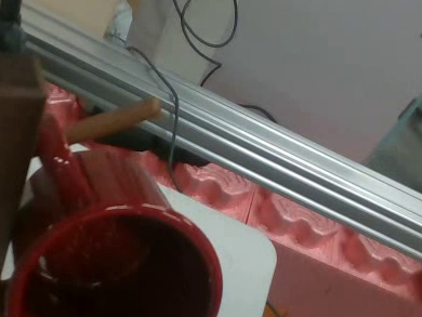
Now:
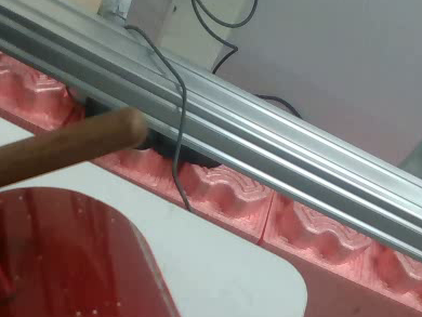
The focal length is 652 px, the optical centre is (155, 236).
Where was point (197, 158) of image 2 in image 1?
[188, 157]
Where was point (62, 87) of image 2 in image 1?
[72, 98]
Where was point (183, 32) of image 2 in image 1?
[174, 51]
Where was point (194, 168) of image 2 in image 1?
[186, 167]
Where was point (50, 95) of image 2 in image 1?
[61, 106]
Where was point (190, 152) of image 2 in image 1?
[183, 151]
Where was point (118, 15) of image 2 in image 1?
[116, 36]
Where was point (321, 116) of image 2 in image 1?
[294, 121]
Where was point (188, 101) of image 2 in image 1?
[180, 108]
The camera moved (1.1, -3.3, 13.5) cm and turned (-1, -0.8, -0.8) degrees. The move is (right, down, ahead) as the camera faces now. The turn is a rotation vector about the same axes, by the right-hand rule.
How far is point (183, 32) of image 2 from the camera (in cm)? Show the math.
Match in image 1: (174, 51)
Lens distortion: small
Corrected for the turn = (174, 51) rotated by (1, 0.8, 0.8) degrees = (186, 39)
Parallax in y = 39 - 32 = 7 px, too small to triangulate
Depth ≈ 82.4 cm
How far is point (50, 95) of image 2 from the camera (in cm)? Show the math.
Match in image 1: (61, 106)
Lens distortion: small
Corrected for the turn = (61, 106) rotated by (1, 0.8, 0.8) degrees = (72, 93)
Parallax in x = 72 - 50 = 22 px
Pixels from centre = 72 - 155 = -83 px
Depth = (focal length × move right - pixels from centre × move ahead) / parallax = (652 × 1.1 - (-83) × 13.5) / 22 = (717.2 - (-1120.5)) / 22 = 1837.7 / 22 = 83.5 cm
